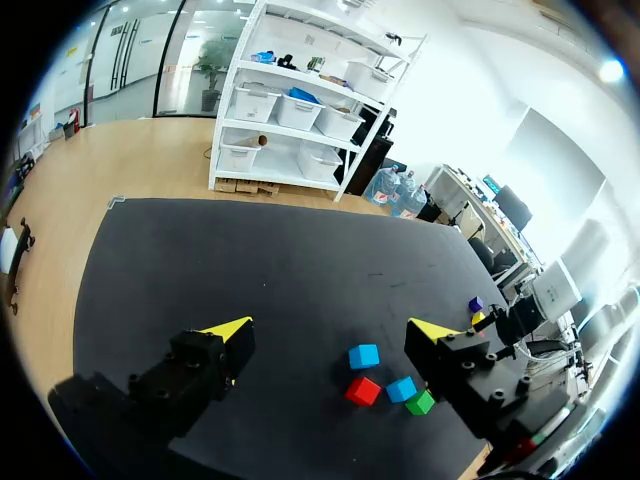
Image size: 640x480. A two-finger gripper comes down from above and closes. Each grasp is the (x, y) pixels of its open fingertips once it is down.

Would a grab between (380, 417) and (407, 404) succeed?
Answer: No

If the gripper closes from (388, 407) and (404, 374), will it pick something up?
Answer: Yes

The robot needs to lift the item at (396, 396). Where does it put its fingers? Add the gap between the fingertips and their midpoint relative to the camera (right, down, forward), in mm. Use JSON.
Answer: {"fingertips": [[393, 376], [402, 403]], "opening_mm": 50, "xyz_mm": [103, 220, 249]}

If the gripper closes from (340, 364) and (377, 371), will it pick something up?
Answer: Yes

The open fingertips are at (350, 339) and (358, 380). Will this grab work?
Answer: No

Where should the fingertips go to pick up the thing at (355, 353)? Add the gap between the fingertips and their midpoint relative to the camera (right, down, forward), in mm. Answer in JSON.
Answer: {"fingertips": [[334, 361], [380, 348]], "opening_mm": 82, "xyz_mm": [43, 160, 271]}

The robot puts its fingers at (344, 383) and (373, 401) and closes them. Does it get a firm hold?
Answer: Yes

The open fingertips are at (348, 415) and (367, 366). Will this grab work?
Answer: No

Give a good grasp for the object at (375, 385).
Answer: [[337, 378], [378, 406]]

